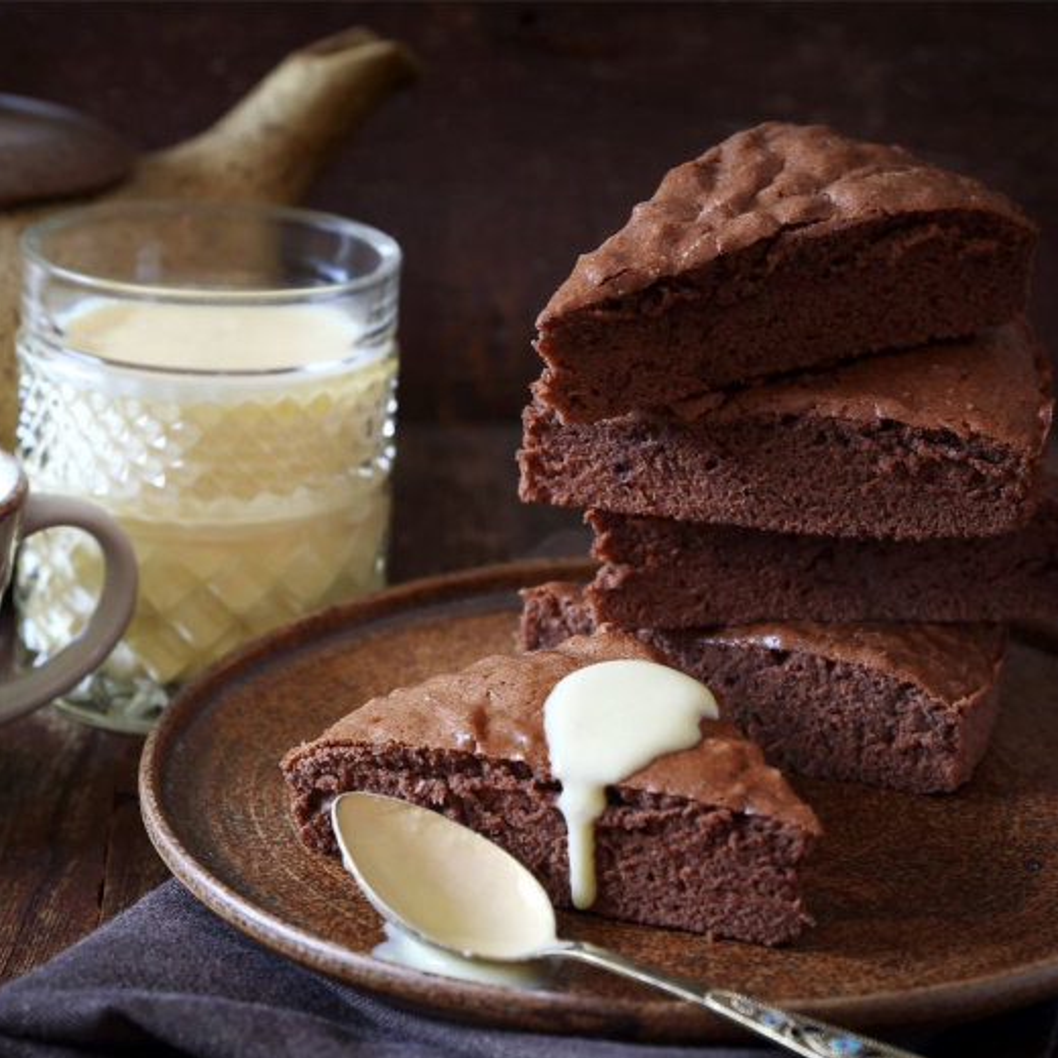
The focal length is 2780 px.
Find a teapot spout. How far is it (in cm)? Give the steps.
Position in the image: (279, 127)
Edge pixels: (116, 196), (405, 49)
Apparent size = sqrt((405 - 116)^2 + (196 - 49)^2) = 324 px
Physical size ≈ 8.0 cm
Depth = focal length * physical size / apparent size = 2780 * 8.0 / 324 = 68.6 cm
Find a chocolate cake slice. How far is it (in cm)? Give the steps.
Position in the image: (509, 794)
Edge pixels: (334, 725), (798, 863)
Apparent size = sqrt((798 - 334)^2 + (863 - 725)^2) = 484 px
Physical size ≈ 8.6 cm
Depth = focal length * physical size / apparent size = 2780 * 8.6 / 484 = 49.4 cm
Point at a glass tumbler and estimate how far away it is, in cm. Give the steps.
Position in the image: (204, 426)
Edge pixels: (147, 727), (245, 206)
Apparent size = sqrt((245 - 147)^2 + (727 - 206)^2) = 530 px
Physical size ≈ 11.5 cm
Depth = focal length * physical size / apparent size = 2780 * 11.5 / 530 = 60.3 cm
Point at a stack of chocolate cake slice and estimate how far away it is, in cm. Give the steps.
Position in the image: (812, 448)
Edge pixels: (733, 137), (892, 784)
Apparent size = sqrt((892 - 733)^2 + (784 - 137)^2) = 666 px
Physical size ≈ 13.1 cm
Depth = focal length * physical size / apparent size = 2780 * 13.1 / 666 = 54.7 cm
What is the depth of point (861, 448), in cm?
53.9
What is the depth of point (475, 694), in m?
0.509
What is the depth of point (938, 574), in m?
0.565
